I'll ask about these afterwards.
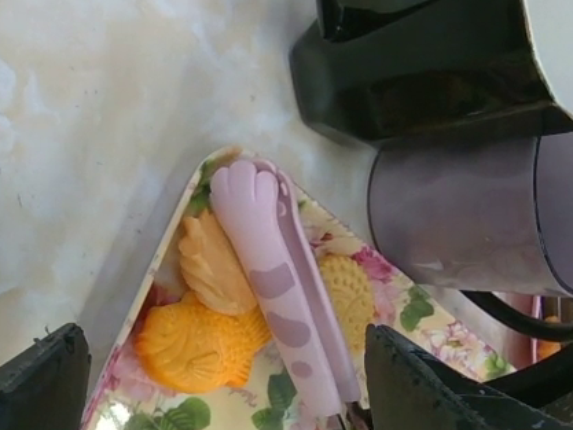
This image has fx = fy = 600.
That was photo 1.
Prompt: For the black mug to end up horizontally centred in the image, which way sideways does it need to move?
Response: left

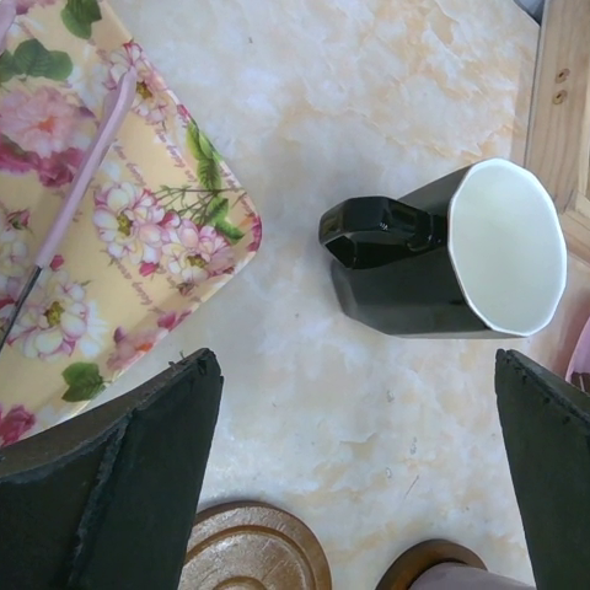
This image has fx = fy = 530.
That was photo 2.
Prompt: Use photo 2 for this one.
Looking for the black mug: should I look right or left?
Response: right

